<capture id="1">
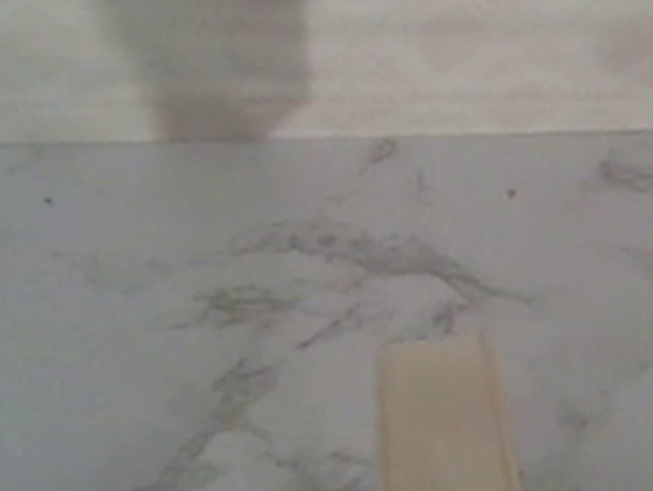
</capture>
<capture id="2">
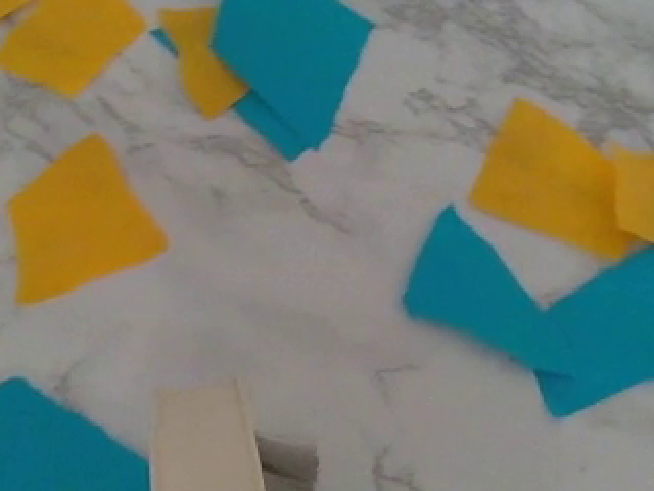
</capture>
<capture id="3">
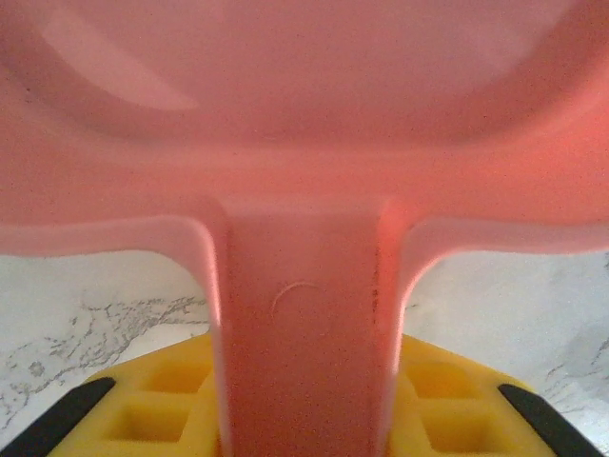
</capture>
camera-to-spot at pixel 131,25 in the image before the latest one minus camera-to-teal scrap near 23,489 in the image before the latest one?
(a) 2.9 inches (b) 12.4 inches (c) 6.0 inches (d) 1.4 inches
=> a
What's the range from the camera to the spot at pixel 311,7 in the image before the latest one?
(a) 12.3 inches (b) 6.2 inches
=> a
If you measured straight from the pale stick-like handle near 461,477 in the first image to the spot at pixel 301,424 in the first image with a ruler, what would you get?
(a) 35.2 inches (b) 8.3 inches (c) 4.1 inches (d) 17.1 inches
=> b
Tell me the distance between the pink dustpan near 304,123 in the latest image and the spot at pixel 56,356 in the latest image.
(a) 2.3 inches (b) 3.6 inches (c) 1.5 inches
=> b
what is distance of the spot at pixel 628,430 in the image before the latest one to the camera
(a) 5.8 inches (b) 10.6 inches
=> b
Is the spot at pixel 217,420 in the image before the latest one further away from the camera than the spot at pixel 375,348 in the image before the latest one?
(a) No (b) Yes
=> a
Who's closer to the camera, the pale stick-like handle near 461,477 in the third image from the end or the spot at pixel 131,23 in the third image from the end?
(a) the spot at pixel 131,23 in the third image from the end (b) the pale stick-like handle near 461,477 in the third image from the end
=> b
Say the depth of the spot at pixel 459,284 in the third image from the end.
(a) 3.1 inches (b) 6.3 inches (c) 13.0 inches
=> c
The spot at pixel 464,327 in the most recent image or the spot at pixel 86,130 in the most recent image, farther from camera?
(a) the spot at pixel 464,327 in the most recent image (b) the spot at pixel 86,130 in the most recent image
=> a
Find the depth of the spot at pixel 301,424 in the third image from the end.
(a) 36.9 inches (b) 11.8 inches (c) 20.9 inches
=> b
